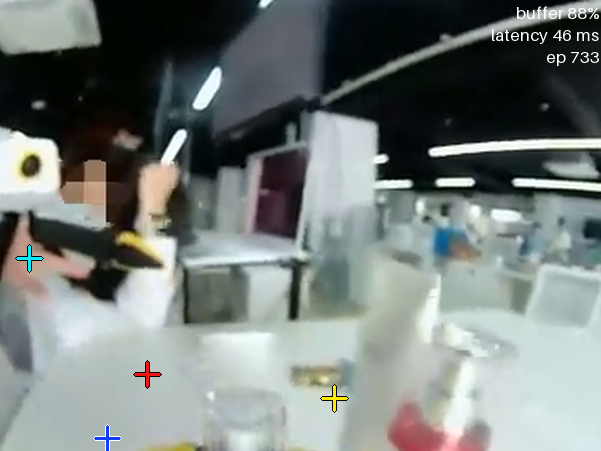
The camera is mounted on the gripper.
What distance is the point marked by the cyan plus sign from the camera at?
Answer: 26.0 centimetres
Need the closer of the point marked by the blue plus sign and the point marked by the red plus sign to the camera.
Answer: the point marked by the blue plus sign
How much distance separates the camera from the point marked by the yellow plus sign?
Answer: 38.8 centimetres
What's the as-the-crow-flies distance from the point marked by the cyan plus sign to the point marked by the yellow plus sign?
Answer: 36.7 centimetres
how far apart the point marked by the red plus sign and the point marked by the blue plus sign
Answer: 15.2 centimetres
